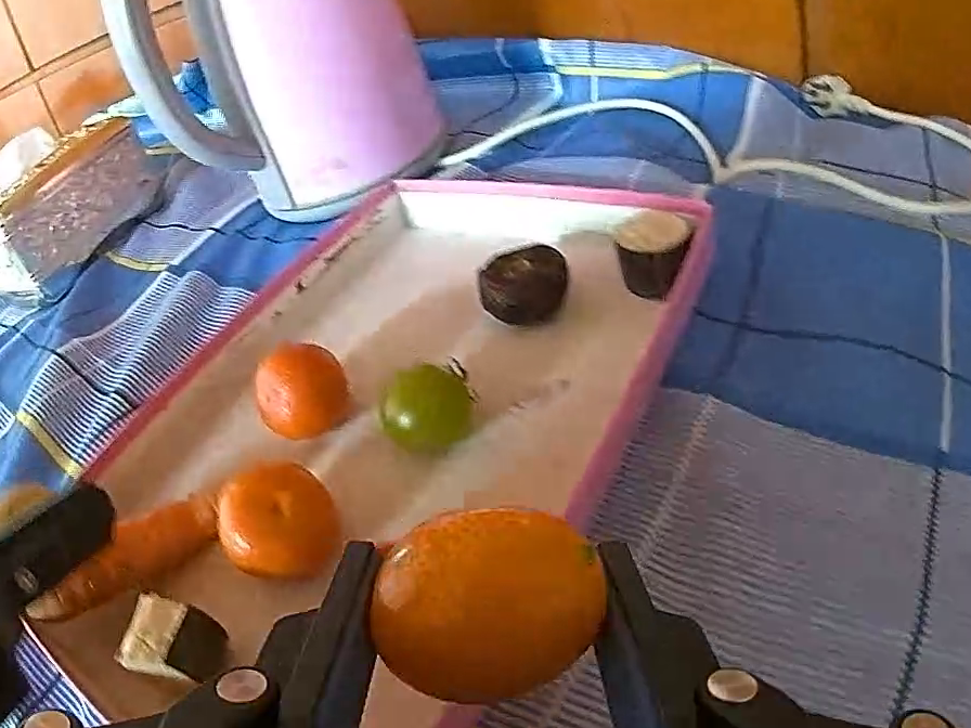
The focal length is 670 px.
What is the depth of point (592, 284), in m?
0.307
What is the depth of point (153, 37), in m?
0.308
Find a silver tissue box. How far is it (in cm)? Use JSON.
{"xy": [38, 228], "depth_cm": 45.0}
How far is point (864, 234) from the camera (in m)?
0.291
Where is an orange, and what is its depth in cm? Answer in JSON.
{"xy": [483, 599], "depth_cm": 9.5}
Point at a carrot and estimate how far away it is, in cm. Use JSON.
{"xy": [158, 541], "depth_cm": 22.0}
